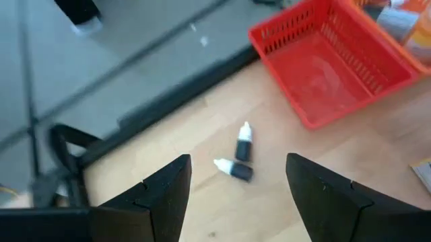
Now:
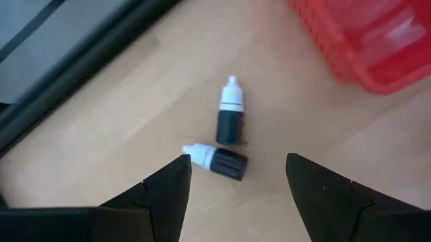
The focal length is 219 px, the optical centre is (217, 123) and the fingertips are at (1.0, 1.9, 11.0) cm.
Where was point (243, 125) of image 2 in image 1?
[251, 150]
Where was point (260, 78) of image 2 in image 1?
[262, 125]
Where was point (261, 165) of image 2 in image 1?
[262, 175]
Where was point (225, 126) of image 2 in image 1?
[241, 149]
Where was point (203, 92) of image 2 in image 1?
[229, 131]
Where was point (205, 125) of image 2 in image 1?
[228, 150]
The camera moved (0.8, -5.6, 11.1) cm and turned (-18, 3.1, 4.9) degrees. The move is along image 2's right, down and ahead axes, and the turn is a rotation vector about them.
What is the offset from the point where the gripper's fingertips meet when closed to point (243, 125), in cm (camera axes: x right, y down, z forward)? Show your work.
Same point in image 1: (251, 150)
Lens distortion: small
With the camera's turn undone = (251, 150) rotated by (18, -3.1, -4.9) degrees = (238, 78)
Parallax in y = 78 - 125 = -47 px
Pixels from centre = 78 - 123 = -45 px
Depth = (focal length * move down - pixels from centre * move ahead) / parallax = (219 * (-5.6) - (-45) * 11.1) / (-47) = (-1226.4 - (-499.5)) / (-47) = -726.9 / (-47) = 15.5 cm
Right of the camera = (x - centre x) * depth / focal length = (243 - 217) * 15.5 / 219 = 1.8 cm
Down from the camera = (y - centre y) * depth / focal length = (125 - 123) * 15.5 / 219 = 0.1 cm
From the fingertips = (right, down, depth) - fingertips = (1.8, 0.1, 15.5) - (1.0, 1.9, 11.0) = (0.8, -1.8, 4.5) cm
Between the fingers? no
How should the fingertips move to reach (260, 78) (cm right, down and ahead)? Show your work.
Same point in image 1: (262, 125)
Lens distortion: small
With the camera's turn undone = (262, 125) rotated by (18, -3.1, -4.9) degrees = (249, 51)
Parallax in y = 51 - 78 = -27 px
Pixels from centre = 51 - 123 = -72 px
Depth = (focal length * move down - pixels from centre * move ahead) / parallax = (219 * (-5.6) - (-72) * 11.1) / (-27) = (-1226.4 - (-799.2)) / (-27) = -427.2 / (-27) = 15.8 cm
Right of the camera = (x - centre x) * depth / focal length = (260 - 217) * 15.8 / 219 = 3.1 cm
Down from the camera = (y - centre y) * depth / focal length = (78 - 123) * 15.8 / 219 = -3.2 cm
From the fingertips = (right, down, depth) - fingertips = (3.1, -3.2, 15.8) - (1.0, 1.9, 11.0) = (2.1, -5.1, 4.8) cm
Between the fingers? no
